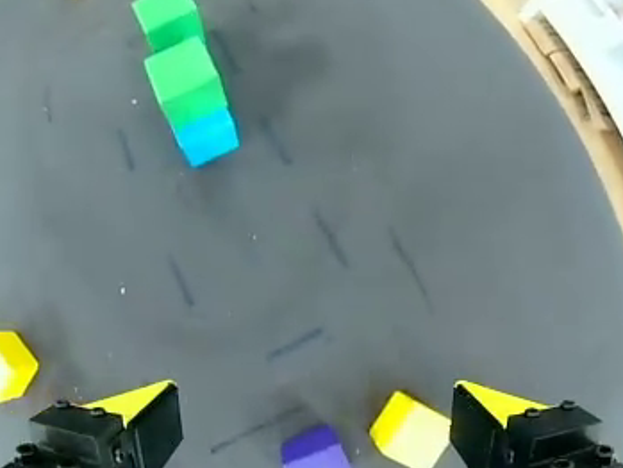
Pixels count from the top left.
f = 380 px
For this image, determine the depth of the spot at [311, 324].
About 7.7 in.
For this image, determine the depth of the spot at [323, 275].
About 8.0 in.
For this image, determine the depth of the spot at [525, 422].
About 2.6 in.
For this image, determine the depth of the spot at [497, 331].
About 8.0 in.
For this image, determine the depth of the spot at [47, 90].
About 8.4 in.
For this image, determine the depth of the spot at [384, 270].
About 8.1 in.
